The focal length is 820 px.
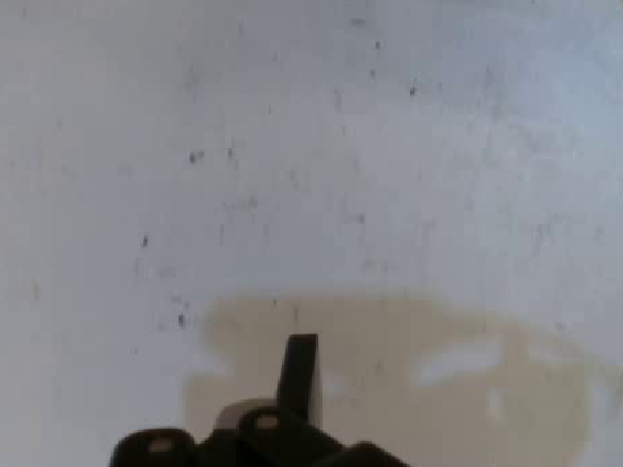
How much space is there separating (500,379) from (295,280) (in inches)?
3.52

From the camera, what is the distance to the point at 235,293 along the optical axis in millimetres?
323

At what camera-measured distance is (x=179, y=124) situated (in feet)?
1.040

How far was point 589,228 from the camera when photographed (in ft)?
1.028

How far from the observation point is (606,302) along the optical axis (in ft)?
1.038

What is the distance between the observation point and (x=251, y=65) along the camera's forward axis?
1.026ft

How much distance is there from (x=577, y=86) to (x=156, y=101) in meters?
0.160

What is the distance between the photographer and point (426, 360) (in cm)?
32.3

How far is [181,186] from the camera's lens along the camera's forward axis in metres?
0.320

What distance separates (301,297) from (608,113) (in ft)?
0.449

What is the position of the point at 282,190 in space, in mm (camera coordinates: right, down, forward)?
(-11, -17, 318)

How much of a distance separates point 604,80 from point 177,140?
0.164m

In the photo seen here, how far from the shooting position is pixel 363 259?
1.048 feet

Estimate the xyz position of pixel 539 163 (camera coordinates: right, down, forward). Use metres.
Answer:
(0.087, -0.027, 0.311)

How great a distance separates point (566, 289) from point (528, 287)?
0.015 metres

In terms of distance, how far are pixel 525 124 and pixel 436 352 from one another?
0.312 ft

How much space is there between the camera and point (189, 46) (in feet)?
1.028

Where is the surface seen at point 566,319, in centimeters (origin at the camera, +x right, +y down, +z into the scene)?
(9.9, 3.4, 31.8)
